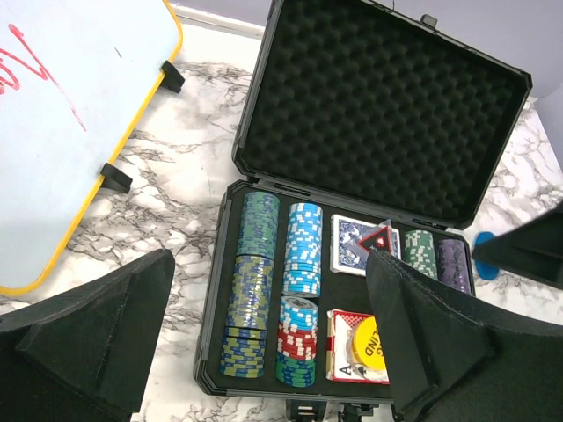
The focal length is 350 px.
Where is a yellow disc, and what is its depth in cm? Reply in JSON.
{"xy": [368, 351], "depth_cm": 33.0}
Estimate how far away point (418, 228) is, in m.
0.442
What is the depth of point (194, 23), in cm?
49.6
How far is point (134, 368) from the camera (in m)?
0.110
